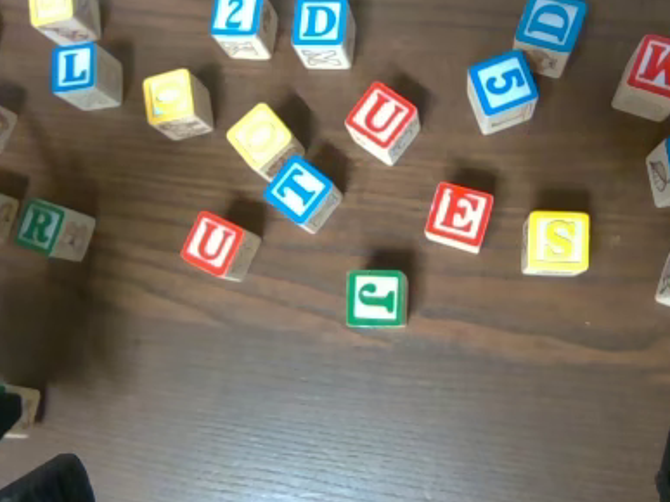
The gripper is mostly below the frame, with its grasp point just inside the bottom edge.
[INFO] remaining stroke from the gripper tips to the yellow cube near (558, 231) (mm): 202
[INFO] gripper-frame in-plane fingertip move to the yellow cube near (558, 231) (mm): right 102, down 25
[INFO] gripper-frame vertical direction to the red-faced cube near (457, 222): down
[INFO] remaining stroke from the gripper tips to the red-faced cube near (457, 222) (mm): 212
